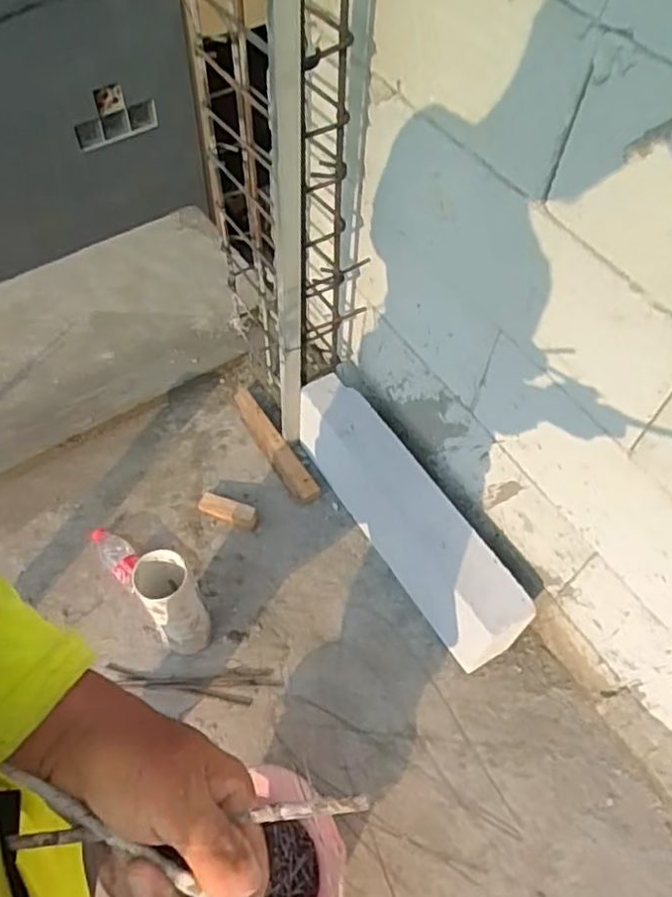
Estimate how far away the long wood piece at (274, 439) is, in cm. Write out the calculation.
Endpoints: (235, 393), (313, 501)
True size ≈ 30.3 cm
Apparent size = √((313 − 235)² + (501 − 393)²) = 133 px
Focal length ≈ 670 px
Depth = focal length × true size ÷ apparent size = 670 × 30.3 ÷ 133 = 152.6 cm
